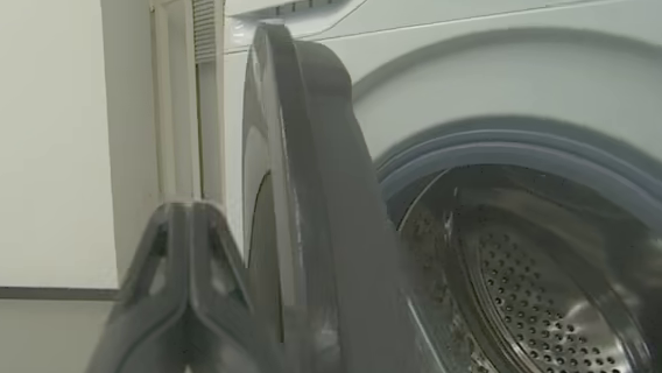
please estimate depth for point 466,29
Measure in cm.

43.9 cm.

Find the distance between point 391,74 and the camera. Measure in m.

0.484 m.

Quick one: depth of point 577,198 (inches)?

16.9 in.

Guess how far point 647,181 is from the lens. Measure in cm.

39.6 cm.

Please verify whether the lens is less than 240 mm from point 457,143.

No.

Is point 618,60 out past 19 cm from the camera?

Yes.

